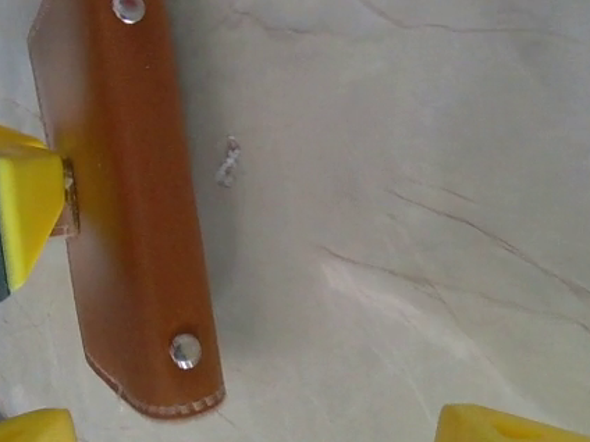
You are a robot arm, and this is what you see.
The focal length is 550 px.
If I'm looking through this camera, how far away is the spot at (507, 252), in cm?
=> 10.3 centimeters
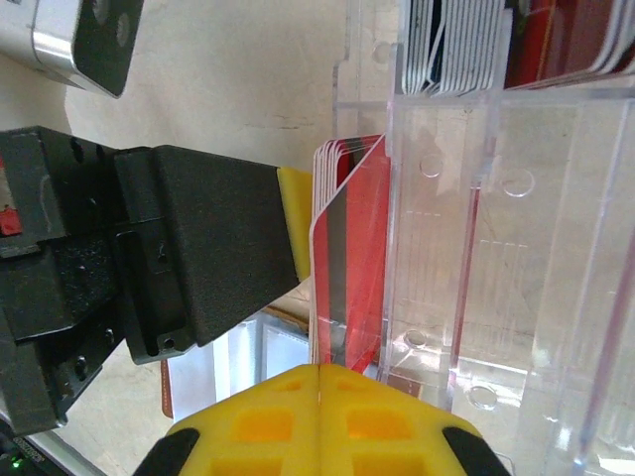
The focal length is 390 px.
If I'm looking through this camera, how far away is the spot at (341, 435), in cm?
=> 6.2 centimeters
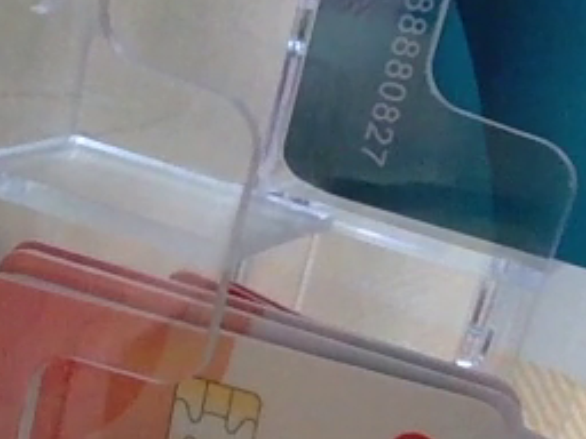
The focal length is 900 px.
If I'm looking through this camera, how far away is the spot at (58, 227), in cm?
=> 9.2 centimeters
